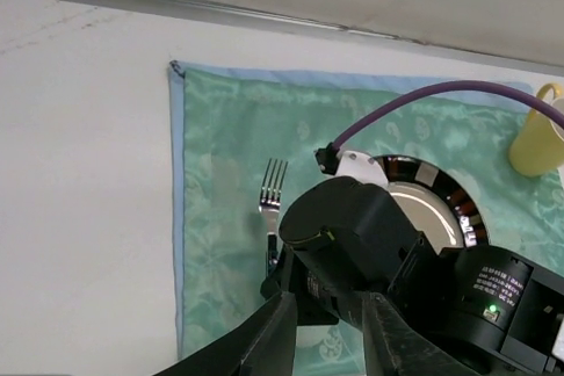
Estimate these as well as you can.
[request] State the distance between the gripper fingertips and the fork. Give it in cm. A rough figure will do.
[reply] 39cm.
